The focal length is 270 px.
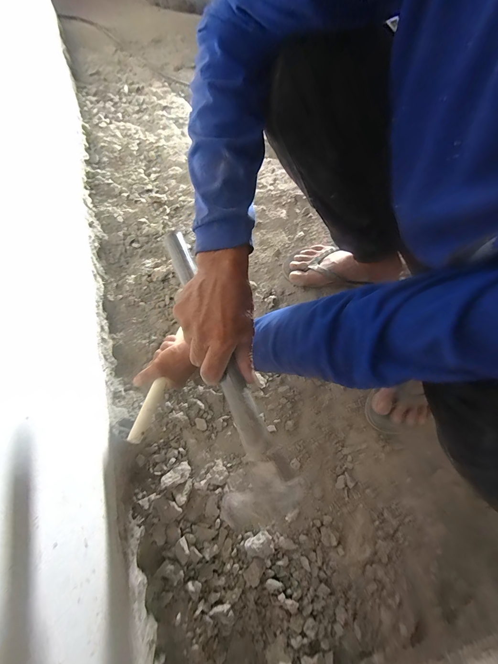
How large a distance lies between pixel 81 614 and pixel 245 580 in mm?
244

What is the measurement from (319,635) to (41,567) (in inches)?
15.64

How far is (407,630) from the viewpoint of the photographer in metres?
0.39

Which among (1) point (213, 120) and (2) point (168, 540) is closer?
(1) point (213, 120)

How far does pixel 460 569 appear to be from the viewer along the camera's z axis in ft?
1.42

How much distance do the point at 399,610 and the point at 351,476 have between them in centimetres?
17.5

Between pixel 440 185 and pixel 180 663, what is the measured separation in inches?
25.43

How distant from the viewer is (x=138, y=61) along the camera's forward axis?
0.95 metres

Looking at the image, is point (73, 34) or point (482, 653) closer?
point (482, 653)

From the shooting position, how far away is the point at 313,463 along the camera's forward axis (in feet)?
1.57

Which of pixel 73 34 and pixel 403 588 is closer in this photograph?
pixel 403 588

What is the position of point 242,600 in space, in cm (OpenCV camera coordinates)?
(-1.0, 40.6, 41.1)

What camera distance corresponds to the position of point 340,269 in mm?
578

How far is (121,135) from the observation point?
790 millimetres

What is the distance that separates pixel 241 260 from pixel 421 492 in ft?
1.64

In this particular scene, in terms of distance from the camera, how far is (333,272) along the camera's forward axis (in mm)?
583

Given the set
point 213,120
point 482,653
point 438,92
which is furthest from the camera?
point 482,653

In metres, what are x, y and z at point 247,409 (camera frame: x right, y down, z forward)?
(-0.001, 0.077, 0.272)

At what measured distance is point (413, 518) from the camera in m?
0.45

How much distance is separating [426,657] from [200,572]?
1.051ft

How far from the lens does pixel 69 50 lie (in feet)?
2.87

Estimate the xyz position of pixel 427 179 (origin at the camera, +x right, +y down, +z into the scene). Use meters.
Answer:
(0.150, -0.129, 0.230)

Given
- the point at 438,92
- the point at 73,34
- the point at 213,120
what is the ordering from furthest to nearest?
the point at 73,34 → the point at 213,120 → the point at 438,92
